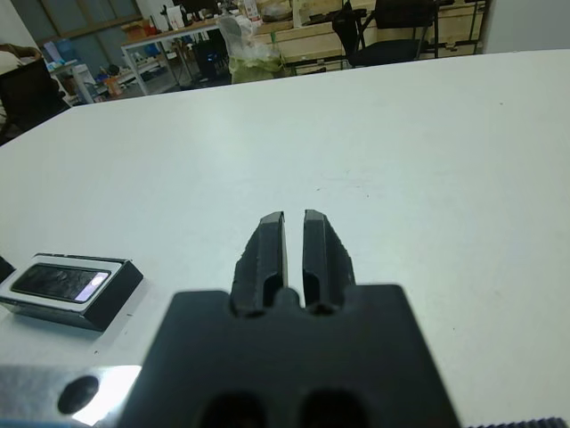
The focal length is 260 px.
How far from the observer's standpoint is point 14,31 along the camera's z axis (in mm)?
2646

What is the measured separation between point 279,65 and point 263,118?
2.21 metres

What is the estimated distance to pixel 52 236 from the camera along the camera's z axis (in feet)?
0.94

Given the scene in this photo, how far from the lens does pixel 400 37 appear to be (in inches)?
81.32

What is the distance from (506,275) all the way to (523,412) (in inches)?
3.05

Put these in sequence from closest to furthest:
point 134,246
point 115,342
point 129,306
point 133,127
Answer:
point 115,342 → point 129,306 → point 134,246 → point 133,127

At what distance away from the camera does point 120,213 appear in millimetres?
297

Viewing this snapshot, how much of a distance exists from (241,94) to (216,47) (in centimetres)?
347.7

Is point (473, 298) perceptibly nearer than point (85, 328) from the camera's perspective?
Yes

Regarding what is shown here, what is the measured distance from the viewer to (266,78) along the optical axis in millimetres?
2235

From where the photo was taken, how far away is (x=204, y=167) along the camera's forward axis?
341 millimetres

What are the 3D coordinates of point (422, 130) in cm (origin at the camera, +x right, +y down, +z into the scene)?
(14.9, -11.4, 30.7)

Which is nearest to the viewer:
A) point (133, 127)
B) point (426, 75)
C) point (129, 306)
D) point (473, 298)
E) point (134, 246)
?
point (473, 298)

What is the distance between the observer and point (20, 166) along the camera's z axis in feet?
1.60

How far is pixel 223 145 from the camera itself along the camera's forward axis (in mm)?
379

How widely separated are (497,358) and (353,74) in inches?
20.23

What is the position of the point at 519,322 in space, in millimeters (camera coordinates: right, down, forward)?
(122, 50, 141)

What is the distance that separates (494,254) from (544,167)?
0.12m

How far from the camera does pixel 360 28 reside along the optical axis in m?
1.92

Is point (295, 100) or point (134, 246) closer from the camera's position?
point (134, 246)

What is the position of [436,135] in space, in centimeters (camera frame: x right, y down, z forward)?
(15.8, -10.3, 29.2)

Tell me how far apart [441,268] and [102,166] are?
0.47 metres

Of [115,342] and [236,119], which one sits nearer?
[115,342]
